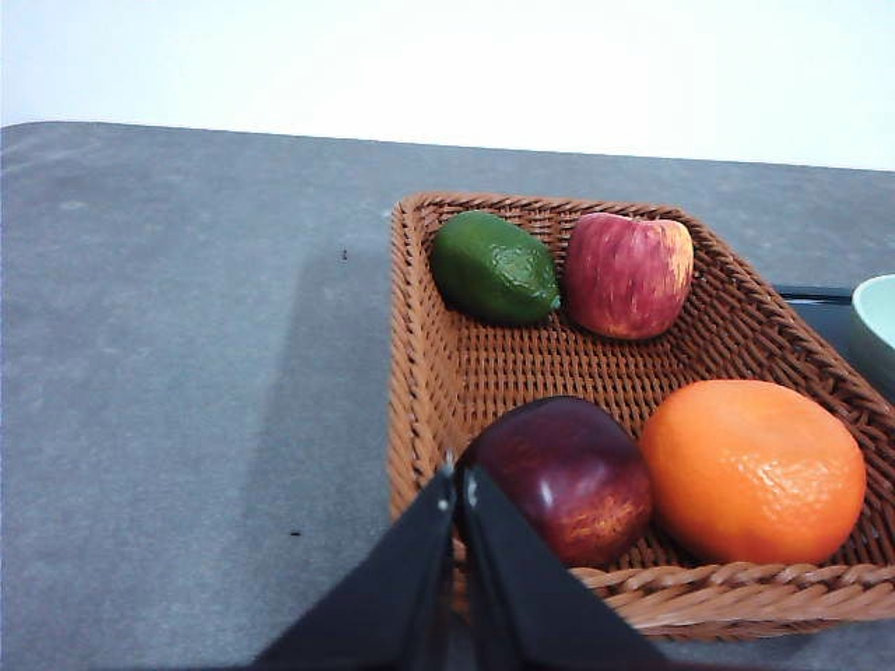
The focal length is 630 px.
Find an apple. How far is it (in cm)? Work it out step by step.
Position in the image: (629, 266)
Edges: (565, 270), (689, 283)
Span in the image = √((689 - 565)² + (283 - 270)²) = 125 px
Actual span ≈ 6.7 cm
Distance from the camera = focal length × actual span / span in the image = 630 × 6.7 / 125 = 33.8 cm
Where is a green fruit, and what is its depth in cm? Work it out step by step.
Position in the image: (492, 269)
Edges: (435, 239), (558, 305)
Span in the image = √((558 - 435)² + (305 - 239)²) = 140 px
Actual span ≈ 8.2 cm
Distance from the camera = focal length × actual span / span in the image = 630 × 8.2 / 140 = 36.9 cm
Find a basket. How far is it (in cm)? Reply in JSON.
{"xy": [462, 371], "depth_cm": 33.7}
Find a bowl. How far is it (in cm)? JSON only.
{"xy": [871, 343], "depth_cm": 31.4}
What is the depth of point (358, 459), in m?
0.292
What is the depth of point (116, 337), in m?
0.354
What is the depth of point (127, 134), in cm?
64.1
